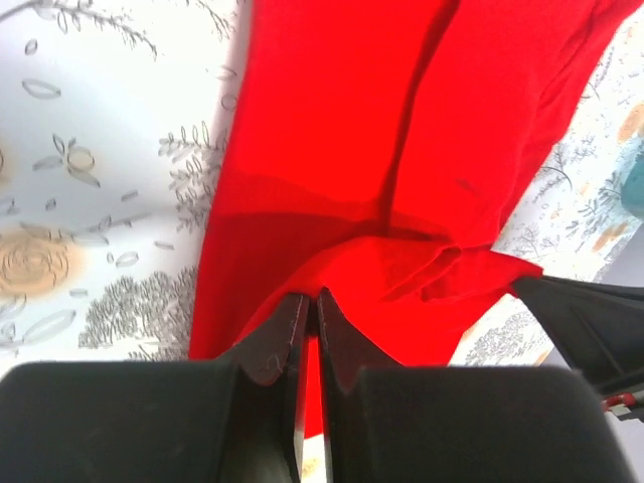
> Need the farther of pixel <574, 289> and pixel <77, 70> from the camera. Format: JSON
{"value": "pixel <574, 289>"}
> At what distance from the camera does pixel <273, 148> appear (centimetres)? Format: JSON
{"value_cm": 16.4}
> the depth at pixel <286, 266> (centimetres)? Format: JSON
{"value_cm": 19.9}
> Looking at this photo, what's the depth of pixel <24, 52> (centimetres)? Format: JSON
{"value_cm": 10.9}
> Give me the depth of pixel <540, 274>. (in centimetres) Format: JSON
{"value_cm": 27.6}
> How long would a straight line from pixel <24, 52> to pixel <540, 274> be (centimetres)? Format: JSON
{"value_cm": 30.2}
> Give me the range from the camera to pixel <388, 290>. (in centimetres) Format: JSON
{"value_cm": 21.8}
